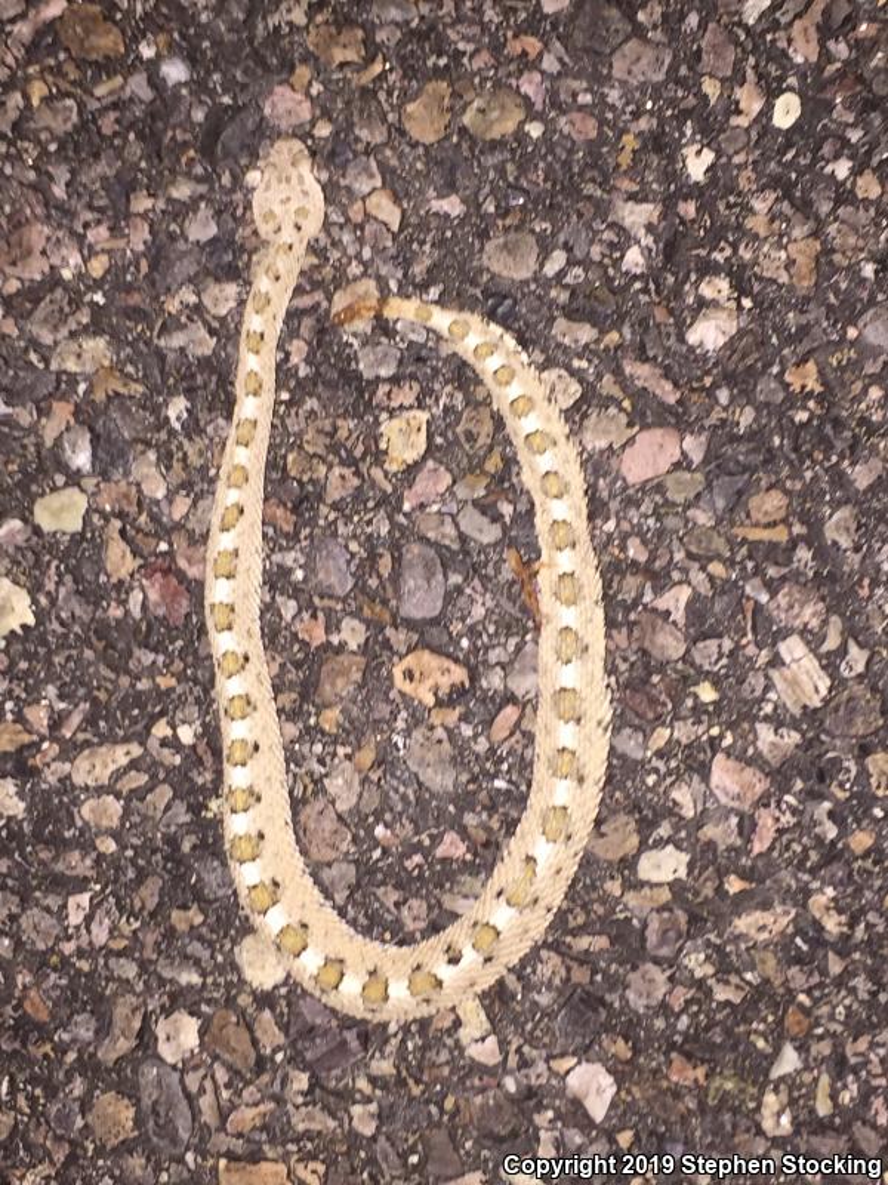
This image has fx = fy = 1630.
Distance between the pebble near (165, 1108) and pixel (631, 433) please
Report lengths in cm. 14.2cm
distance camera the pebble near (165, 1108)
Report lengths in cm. 28.1cm
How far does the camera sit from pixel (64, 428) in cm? 28.9cm
